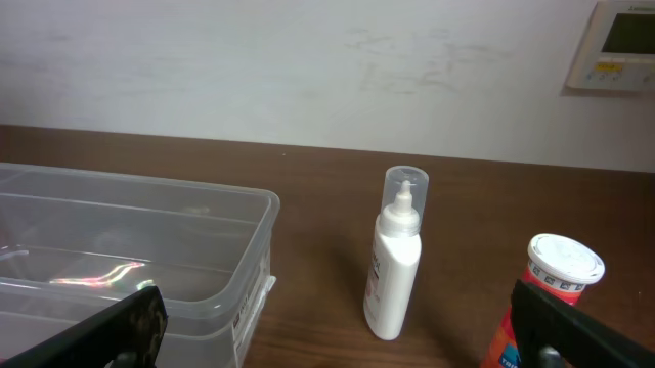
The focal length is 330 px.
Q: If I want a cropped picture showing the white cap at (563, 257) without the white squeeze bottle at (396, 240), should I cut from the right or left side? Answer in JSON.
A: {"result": "left"}
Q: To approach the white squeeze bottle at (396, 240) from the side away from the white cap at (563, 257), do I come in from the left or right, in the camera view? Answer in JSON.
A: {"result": "left"}
